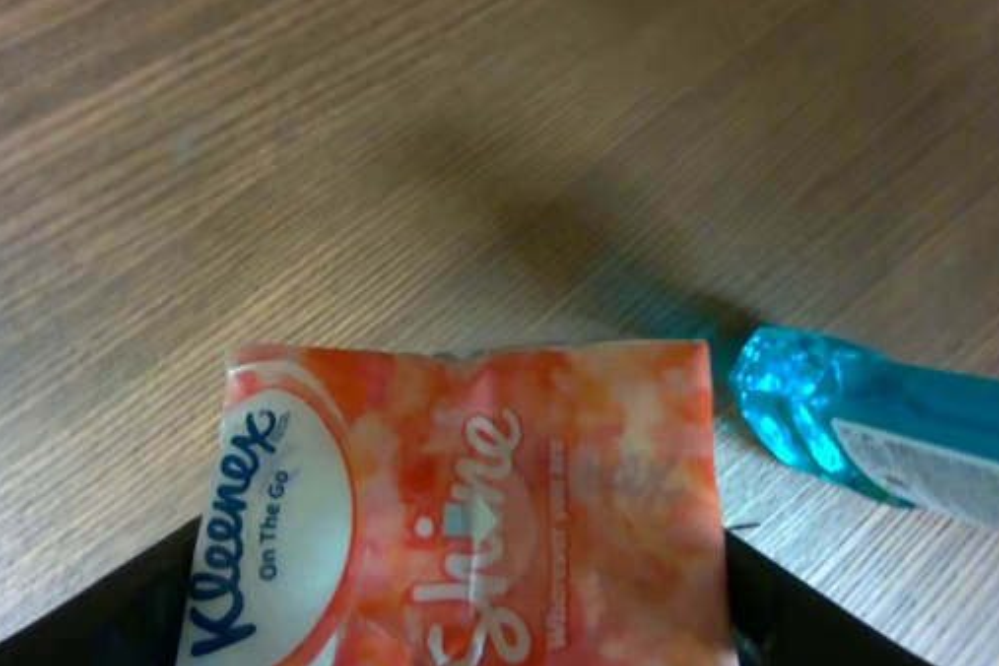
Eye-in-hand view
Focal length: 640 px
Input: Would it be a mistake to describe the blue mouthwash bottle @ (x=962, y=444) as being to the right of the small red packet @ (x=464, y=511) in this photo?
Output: no
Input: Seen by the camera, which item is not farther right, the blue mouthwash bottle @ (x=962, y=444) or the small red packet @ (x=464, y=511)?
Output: the small red packet
